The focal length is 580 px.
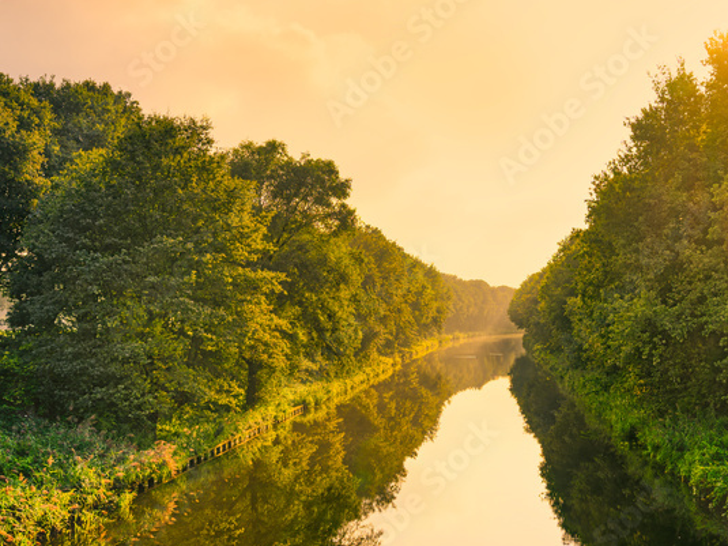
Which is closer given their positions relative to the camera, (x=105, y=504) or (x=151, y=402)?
(x=105, y=504)

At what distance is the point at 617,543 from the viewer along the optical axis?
16121mm

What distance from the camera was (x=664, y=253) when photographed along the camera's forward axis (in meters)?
23.5

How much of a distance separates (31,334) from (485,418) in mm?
26875

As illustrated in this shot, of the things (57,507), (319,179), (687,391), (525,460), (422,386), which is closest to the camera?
(57,507)

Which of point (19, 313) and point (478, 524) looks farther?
point (19, 313)

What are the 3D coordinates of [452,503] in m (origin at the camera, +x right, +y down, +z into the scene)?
(3.51, 8.73, 22.40)

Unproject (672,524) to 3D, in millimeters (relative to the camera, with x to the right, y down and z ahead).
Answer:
(9434, 7731, 16644)

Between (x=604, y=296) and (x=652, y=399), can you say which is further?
(x=604, y=296)

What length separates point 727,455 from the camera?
723 inches

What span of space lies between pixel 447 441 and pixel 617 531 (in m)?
16.8

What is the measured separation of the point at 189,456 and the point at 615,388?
2406cm

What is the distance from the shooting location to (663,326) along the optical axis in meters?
22.5

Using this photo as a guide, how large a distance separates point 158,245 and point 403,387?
36.3 metres

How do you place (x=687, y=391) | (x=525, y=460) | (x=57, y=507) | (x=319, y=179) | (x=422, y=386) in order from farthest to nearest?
(x=422, y=386) > (x=319, y=179) > (x=525, y=460) > (x=687, y=391) > (x=57, y=507)

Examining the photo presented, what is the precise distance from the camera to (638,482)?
21.4 metres

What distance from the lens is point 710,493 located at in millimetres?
17383

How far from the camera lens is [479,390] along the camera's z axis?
57.2 meters

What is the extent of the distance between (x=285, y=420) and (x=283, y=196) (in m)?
15.2

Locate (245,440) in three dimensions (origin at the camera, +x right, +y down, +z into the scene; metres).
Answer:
(-5.77, 8.67, 32.86)

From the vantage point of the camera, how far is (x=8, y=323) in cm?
2732

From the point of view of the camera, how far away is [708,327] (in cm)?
2047

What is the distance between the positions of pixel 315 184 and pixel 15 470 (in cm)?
2659
